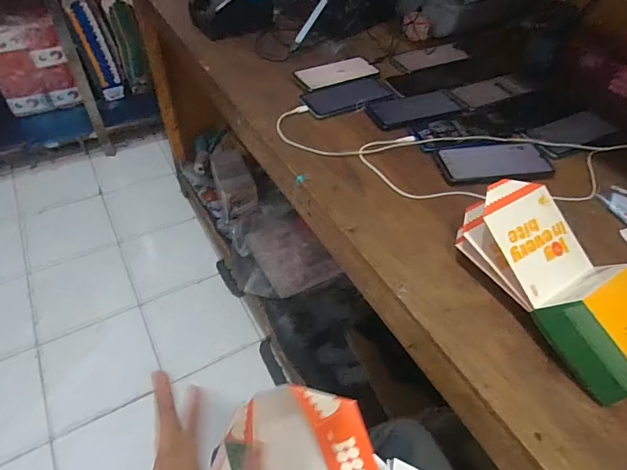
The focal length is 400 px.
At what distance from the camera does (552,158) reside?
62.6cm

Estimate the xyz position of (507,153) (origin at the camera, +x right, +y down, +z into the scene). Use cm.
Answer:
(29.4, -12.4, 61.1)

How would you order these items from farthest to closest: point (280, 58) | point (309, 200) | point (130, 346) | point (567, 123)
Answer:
point (130, 346) → point (280, 58) → point (567, 123) → point (309, 200)

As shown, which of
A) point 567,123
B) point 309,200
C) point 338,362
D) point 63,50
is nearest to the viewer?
point 309,200

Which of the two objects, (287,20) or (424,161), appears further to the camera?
(287,20)

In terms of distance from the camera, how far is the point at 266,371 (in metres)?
1.231

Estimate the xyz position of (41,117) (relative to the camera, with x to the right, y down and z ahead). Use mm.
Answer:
(-1213, -523, 1794)

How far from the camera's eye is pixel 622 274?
0.400 m

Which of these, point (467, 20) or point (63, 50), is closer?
point (467, 20)

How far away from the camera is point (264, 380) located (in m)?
1.219

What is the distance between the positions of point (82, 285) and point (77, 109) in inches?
32.76

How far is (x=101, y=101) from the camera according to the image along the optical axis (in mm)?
1752

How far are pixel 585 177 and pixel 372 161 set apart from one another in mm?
326

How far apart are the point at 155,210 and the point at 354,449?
64.99 inches

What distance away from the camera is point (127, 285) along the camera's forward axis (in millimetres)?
1408

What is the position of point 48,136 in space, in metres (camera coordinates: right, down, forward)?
(-1.177, -0.438, 1.785)

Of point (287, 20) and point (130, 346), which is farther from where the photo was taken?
point (130, 346)

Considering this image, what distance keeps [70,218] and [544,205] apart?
1680 mm

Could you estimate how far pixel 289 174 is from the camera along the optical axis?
60.8cm

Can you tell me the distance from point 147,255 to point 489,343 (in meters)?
1.352

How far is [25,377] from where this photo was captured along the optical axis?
120.1cm

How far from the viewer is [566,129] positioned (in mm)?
712

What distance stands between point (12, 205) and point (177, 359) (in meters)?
0.987
